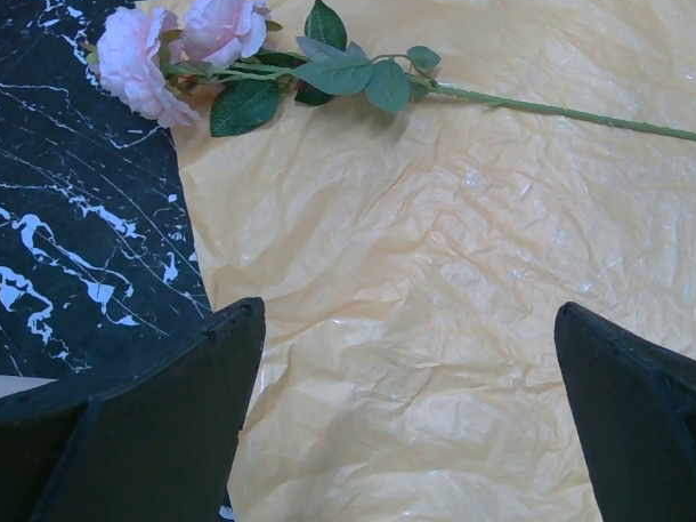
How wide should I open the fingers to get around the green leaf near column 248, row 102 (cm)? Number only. 4.9
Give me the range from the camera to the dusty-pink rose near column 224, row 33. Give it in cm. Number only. 33.4
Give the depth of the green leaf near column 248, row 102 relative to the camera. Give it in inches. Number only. 14.3
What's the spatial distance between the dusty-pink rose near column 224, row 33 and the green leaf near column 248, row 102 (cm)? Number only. 4.8
